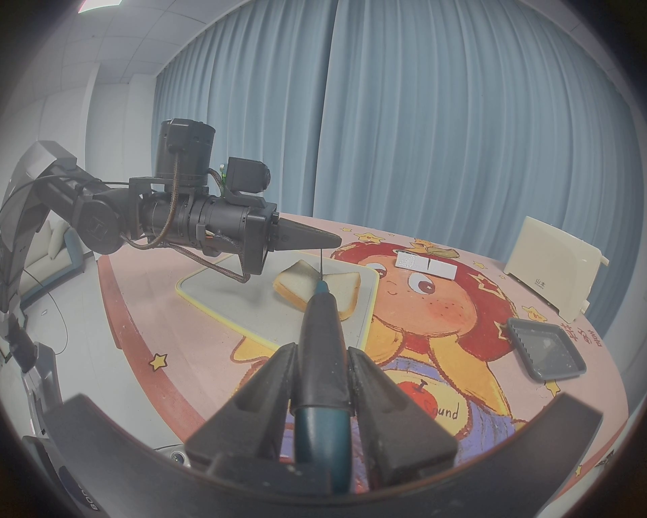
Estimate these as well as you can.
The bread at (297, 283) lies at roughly 19.0 cm from the camera.
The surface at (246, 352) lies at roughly 13.5 cm from the camera.
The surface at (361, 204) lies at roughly 101.4 cm from the camera.
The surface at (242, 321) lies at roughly 16.4 cm from the camera.
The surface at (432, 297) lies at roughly 23.0 cm from the camera.
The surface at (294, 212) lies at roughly 118.9 cm from the camera.
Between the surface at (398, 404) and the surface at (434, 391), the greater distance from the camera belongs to the surface at (434, 391).
